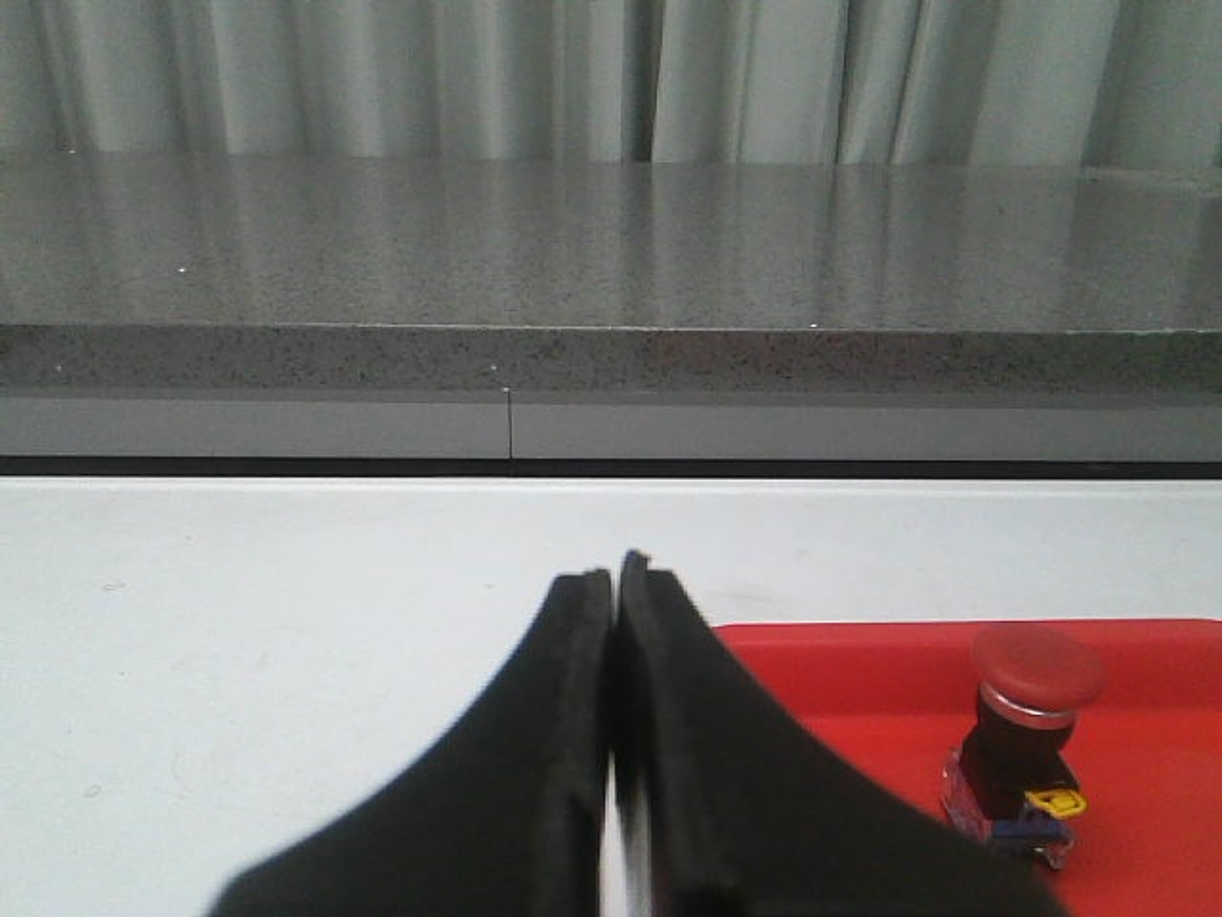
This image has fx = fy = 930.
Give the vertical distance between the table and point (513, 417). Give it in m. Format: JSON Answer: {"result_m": 0.037}
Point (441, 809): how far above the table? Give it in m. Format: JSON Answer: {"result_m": 0.213}
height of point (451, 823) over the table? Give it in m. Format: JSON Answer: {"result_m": 0.214}
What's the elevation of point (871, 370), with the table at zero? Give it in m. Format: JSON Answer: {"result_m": 0.073}
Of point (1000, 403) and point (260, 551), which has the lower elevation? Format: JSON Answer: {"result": "point (260, 551)"}
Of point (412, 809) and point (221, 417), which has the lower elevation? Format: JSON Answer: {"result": "point (221, 417)"}
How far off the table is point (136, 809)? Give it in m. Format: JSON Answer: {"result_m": 0.000}
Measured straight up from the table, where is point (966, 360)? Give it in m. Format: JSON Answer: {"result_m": 0.079}
